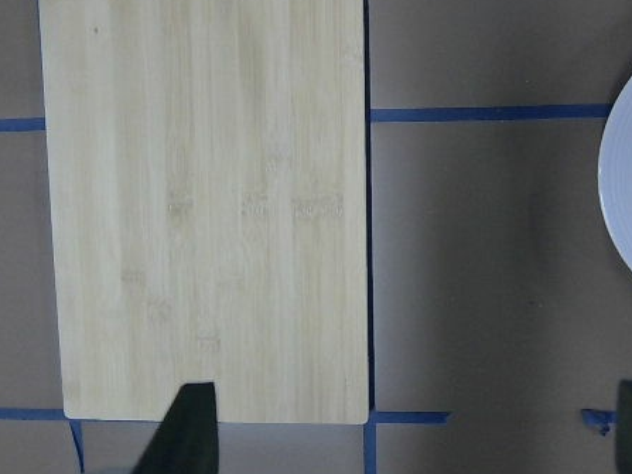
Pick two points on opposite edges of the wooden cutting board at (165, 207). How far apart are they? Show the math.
True size ≈ 24.0 cm
Opposite edges: (51, 209), (365, 204)
Size in pixels = √((365 − 51)² + (209 − 204)²) = 314 px
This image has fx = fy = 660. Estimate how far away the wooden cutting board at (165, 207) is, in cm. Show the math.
Distance from the camera = focal length × true size / size in pixels = 660 × 24.0 / 314 = 50.4 cm
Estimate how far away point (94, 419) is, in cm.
52.5
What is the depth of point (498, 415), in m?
0.513
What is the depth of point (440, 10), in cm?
48.2
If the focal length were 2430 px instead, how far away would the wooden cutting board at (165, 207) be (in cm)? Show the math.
Distance from the camera = focal length × true size / size in pixels = 2430 × 24.0 / 314 = 185.7 cm
